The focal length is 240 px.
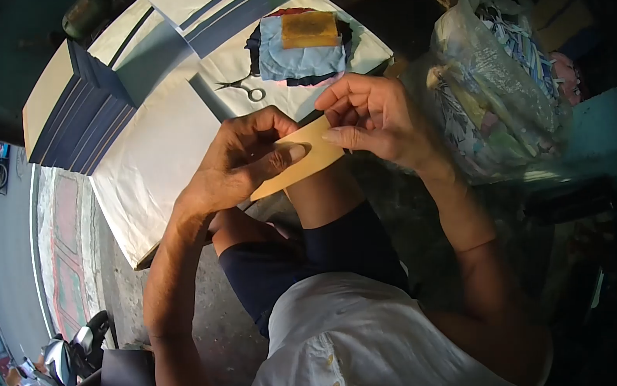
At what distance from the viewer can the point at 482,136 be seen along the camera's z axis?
0.58 metres

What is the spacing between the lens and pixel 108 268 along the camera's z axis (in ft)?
3.77

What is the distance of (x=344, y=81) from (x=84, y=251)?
2.62 m

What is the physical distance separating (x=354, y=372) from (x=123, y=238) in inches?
16.19

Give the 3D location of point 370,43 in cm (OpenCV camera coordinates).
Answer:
(11.2, -25.4, 34.1)

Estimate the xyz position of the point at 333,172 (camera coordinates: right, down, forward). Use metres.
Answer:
(0.042, -0.033, 0.391)

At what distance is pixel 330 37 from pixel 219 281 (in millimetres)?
1118

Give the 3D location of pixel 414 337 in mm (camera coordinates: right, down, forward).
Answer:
(117, 155, 202)

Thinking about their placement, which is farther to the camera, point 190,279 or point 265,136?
point 190,279

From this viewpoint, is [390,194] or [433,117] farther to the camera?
[390,194]

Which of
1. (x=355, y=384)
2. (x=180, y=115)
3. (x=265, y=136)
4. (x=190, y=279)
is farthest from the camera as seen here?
(x=180, y=115)

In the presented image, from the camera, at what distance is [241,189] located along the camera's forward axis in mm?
205

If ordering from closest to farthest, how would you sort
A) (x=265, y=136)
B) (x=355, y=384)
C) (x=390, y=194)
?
(x=355, y=384), (x=265, y=136), (x=390, y=194)

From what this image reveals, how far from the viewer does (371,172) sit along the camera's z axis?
105.8 cm

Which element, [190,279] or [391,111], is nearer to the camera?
[391,111]

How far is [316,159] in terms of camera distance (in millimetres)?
236

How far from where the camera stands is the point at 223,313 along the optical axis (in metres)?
1.04

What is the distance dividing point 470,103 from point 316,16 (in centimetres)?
53.5

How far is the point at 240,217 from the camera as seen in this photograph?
695 mm

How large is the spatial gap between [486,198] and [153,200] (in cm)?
144.2

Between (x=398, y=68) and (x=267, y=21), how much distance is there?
1.01 meters

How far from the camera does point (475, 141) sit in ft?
2.07

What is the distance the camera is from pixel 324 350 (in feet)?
0.77
